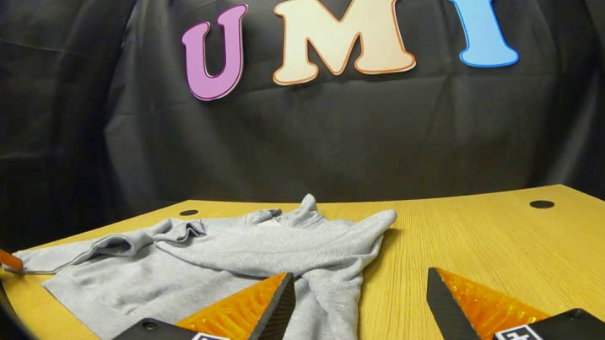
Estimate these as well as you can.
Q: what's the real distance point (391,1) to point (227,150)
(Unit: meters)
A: 0.669 meters
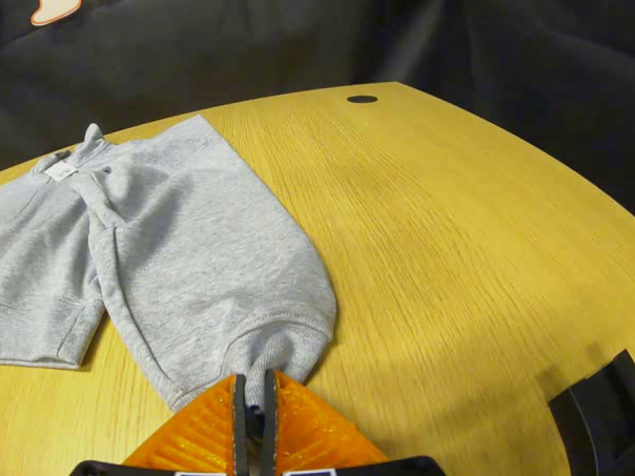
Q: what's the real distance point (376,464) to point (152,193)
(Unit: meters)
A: 0.315 meters
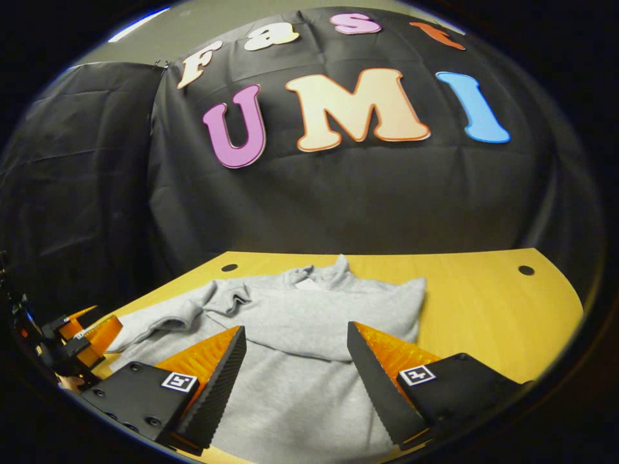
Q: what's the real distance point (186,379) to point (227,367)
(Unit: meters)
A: 0.032 meters
